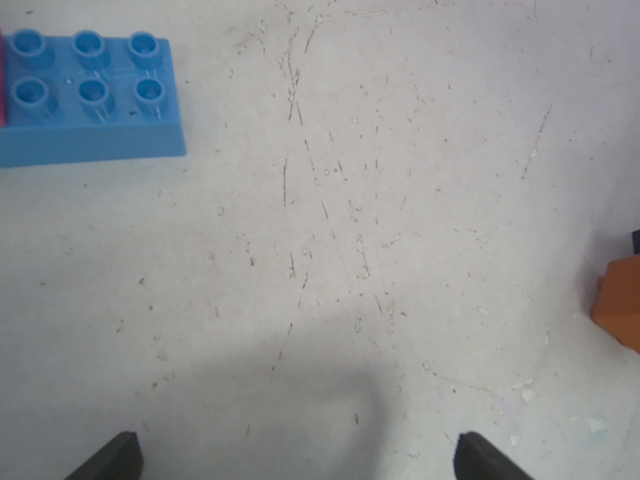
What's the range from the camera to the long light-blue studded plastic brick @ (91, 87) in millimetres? 99
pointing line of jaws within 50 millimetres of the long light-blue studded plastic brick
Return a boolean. false
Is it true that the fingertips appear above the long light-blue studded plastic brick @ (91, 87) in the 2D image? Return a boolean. false
